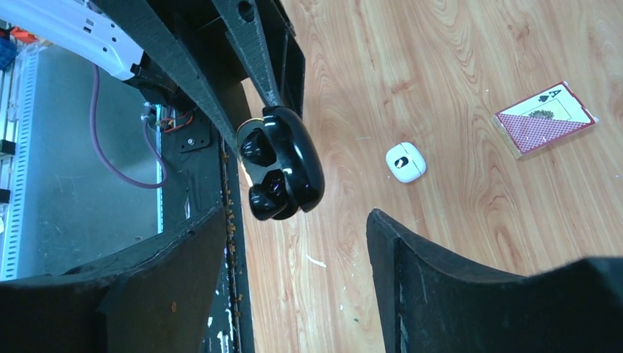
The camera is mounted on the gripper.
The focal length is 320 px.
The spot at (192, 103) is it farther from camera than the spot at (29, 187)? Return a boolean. false
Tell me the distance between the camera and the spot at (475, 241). 16.0 inches
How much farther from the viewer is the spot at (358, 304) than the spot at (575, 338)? 15.5 inches
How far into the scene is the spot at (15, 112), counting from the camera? 28.8 inches
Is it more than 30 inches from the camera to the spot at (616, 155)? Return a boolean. false
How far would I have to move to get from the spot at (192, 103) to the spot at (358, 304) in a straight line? 16.8 inches
